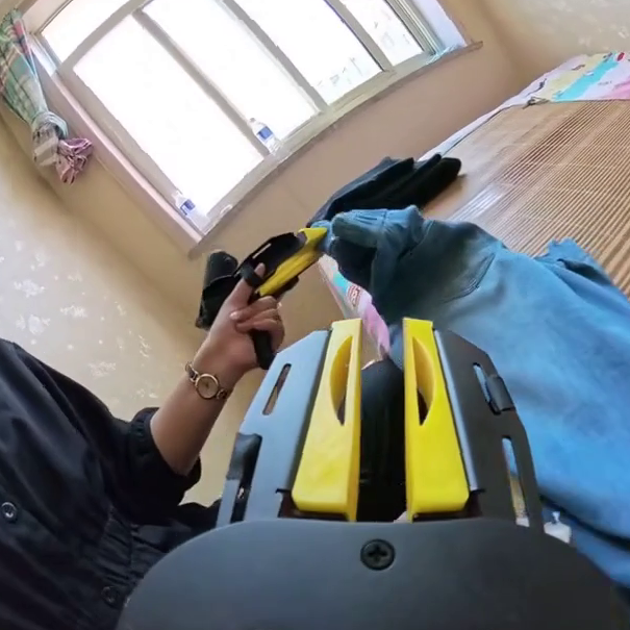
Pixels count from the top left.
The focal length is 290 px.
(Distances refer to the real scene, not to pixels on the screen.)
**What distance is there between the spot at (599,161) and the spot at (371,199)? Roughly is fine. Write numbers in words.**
Forty-five centimetres.

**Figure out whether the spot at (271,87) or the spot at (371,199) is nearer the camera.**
The spot at (371,199).

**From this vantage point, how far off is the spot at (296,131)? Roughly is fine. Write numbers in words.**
One hundred twenty-three centimetres.

